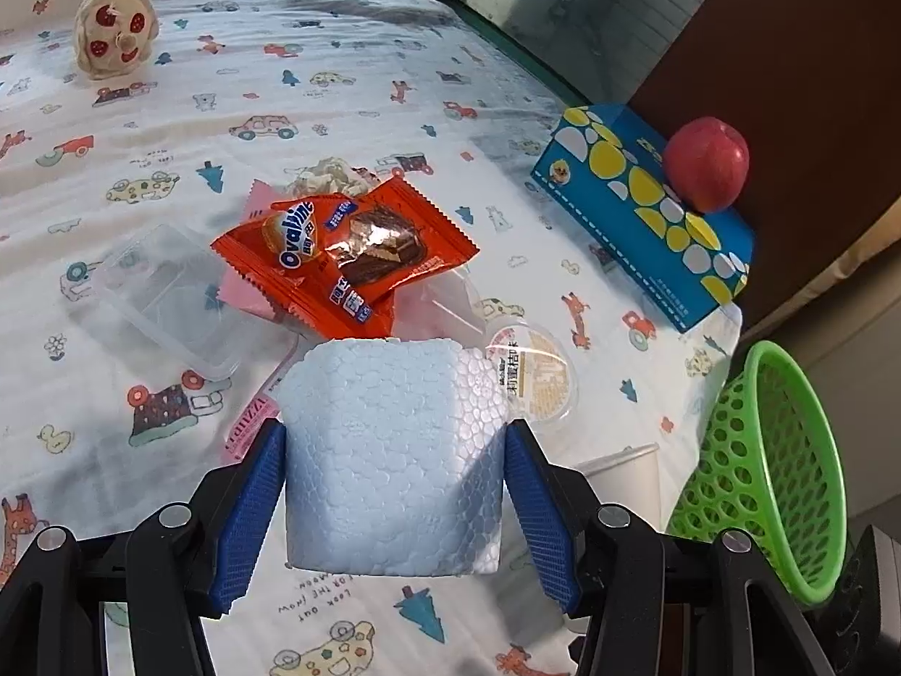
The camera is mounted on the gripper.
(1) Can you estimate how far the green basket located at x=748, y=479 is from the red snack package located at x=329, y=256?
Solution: 339 mm or so.
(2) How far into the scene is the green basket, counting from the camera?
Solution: Somewhere near 246 mm.
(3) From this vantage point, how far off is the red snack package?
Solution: Somewhere near 177 mm.
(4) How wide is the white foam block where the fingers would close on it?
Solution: 57 mm or so.
